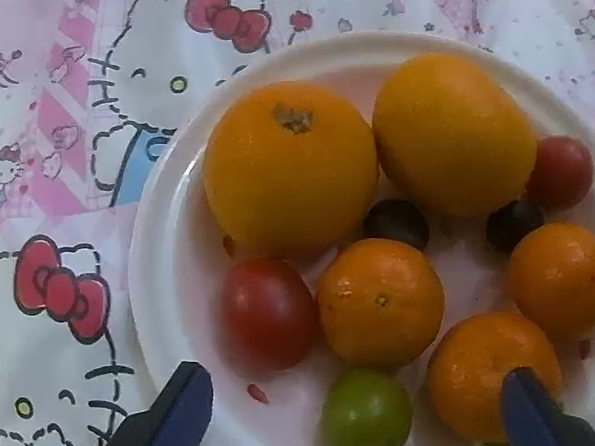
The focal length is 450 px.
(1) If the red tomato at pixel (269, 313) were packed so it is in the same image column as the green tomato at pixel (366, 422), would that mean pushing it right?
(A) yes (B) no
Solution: A
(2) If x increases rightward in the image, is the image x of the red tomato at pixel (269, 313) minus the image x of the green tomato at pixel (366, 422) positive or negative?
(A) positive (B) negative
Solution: B
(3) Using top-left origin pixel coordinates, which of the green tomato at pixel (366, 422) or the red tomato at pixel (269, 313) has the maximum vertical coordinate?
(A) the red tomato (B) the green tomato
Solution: B
